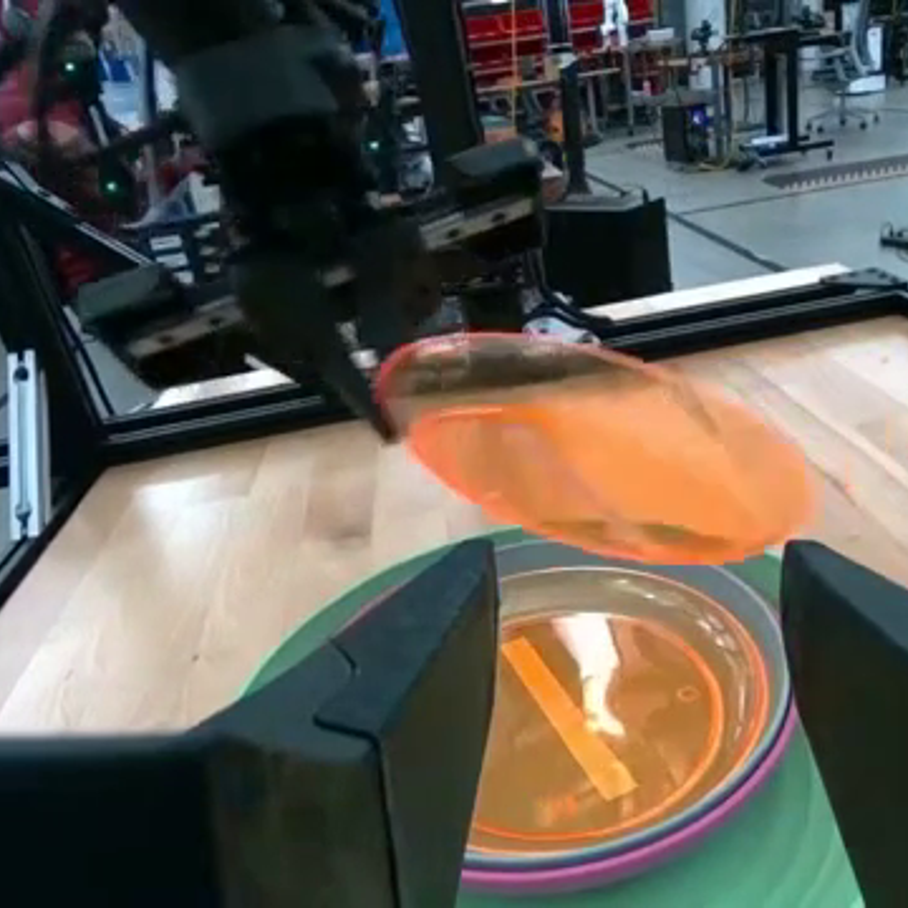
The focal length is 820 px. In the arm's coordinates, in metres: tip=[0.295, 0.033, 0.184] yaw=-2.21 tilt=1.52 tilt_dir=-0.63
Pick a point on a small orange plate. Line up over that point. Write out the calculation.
Small orange plate: pixel (601, 720)
Where the gripper would land: below the image
Gap right in the image ~ -0.020 m
Gap up in the image ~ 0.154 m
Image right, in the arm's axes = (cos(yaw), sin(yaw)) = (cos(-2.21), sin(-2.21)) = (-0.597, -0.803)
Image up, in the arm's axes = (-sin(yaw), cos(yaw)) = (0.803, -0.597)
Move = gap right * image right + gap up * image up = -0.020 * (-0.597, -0.803) + 0.154 * (0.803, -0.597) = (0.136, -0.076) m
Target = tip + move = (0.295, 0.033) + (0.136, -0.076) = (0.431, -0.043) m
Length of the move = sqrt(0.136**2 + (-0.076)**2) = 0.156 m
Lined up already (within 0.02 m)? 0.156 >= 0.02, so no
